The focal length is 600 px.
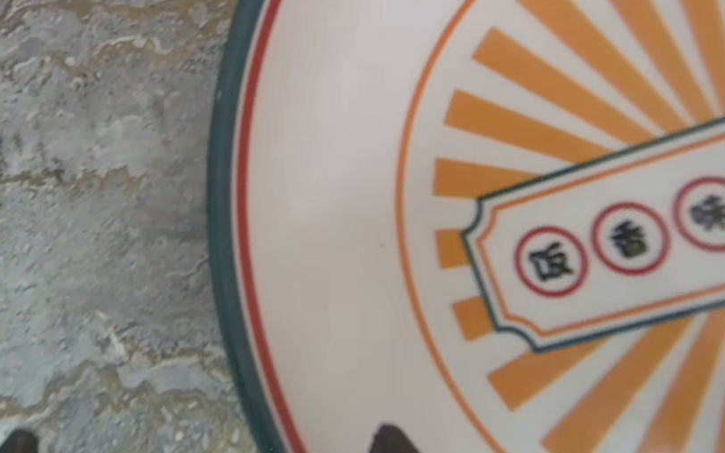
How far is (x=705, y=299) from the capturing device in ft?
0.443

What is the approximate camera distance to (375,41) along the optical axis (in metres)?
0.130

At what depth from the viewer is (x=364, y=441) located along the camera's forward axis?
13.1 centimetres

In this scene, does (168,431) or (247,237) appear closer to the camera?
(247,237)

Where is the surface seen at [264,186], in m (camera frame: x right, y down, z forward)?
(-0.022, -0.008, 0.127)

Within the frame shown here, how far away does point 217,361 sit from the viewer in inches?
5.69

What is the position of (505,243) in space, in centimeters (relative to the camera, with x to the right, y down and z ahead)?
(2.7, 0.2, 13.8)

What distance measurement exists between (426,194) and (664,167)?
0.044m

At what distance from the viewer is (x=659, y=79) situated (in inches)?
5.25

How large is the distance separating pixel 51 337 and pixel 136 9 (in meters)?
0.084

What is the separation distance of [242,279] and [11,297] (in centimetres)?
7.1

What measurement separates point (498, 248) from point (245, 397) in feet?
0.197

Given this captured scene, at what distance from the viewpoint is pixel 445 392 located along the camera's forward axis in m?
0.138

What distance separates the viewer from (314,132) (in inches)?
5.11

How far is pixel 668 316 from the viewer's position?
0.445 feet

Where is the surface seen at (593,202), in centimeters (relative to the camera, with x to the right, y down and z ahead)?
(4.4, -0.6, 13.6)

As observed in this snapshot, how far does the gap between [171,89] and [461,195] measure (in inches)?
2.84

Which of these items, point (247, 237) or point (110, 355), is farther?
point (110, 355)

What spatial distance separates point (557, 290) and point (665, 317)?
18 millimetres

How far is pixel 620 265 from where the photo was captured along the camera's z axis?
13.6 cm
